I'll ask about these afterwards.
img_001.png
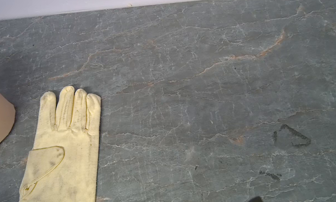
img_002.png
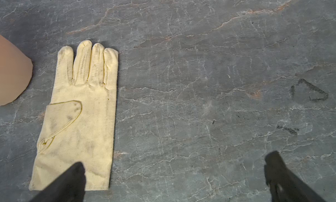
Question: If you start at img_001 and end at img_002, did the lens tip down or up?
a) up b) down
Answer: b

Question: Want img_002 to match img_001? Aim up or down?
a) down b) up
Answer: b

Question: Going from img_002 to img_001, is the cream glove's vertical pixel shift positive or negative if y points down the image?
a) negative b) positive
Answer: b

